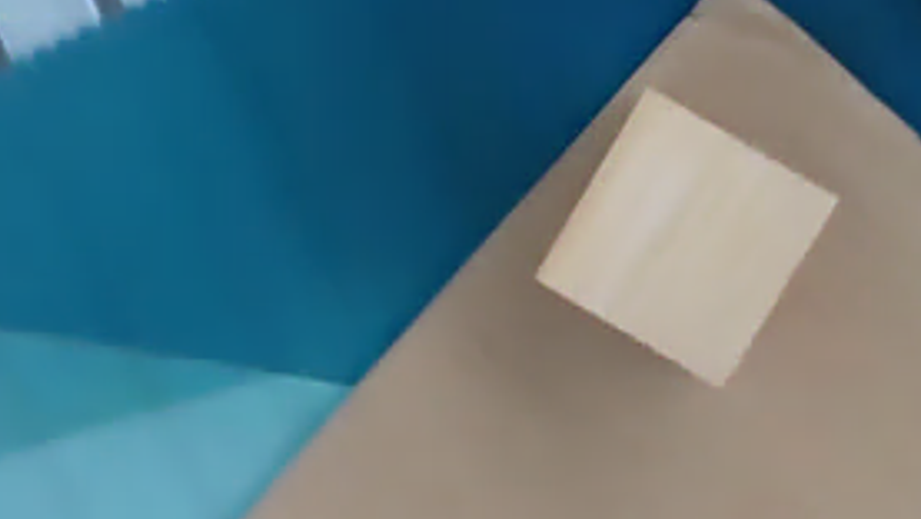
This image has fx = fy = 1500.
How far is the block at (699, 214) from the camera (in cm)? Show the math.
Physical size ≈ 6.0 cm
Edge pixels: (630, 333), (743, 141)
Size in pixels = sqrt((743 - 630)^2 + (333 - 141)^2) = 223 px
Distance from the camera = focal length * physical size / size in pixels = 1500 * 6.0 / 223 = 40.4 cm
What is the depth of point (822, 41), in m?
0.459
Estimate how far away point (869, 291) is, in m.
0.461
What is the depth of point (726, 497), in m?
0.469
